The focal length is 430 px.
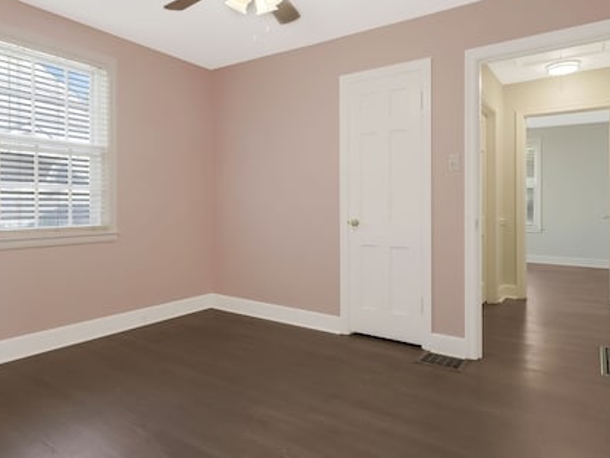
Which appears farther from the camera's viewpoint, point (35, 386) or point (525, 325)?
point (525, 325)

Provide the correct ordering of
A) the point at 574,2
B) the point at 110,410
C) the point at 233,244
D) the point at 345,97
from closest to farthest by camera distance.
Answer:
1. the point at 110,410
2. the point at 574,2
3. the point at 345,97
4. the point at 233,244

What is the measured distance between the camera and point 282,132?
4.23m

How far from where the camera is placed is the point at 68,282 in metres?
3.44

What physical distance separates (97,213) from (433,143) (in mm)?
2879

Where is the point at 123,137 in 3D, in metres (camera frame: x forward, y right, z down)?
(3.79, -1.65, -0.84)

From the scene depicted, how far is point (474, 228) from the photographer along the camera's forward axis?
10.8 ft

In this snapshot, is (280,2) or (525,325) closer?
(280,2)

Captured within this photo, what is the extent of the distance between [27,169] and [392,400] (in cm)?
303

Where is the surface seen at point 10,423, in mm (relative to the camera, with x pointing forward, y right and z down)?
(2206, -1538, 1010)

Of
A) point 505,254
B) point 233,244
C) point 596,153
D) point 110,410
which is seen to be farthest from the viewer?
point 596,153

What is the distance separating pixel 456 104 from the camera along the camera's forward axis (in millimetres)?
3296

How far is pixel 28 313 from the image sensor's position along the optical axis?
10.4 ft

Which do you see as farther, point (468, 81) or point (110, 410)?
point (468, 81)

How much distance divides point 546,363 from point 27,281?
152 inches

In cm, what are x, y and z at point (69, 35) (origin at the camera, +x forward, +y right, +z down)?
(331, -192, -157)

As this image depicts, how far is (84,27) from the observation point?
11.2 ft

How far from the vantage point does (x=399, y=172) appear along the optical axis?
3.60 metres

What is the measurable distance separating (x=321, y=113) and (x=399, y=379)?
2342 mm

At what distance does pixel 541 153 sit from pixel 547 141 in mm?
242

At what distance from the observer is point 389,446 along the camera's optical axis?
6.94 ft

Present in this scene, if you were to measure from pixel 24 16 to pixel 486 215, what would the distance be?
4.90 m

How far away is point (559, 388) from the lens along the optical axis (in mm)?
2826
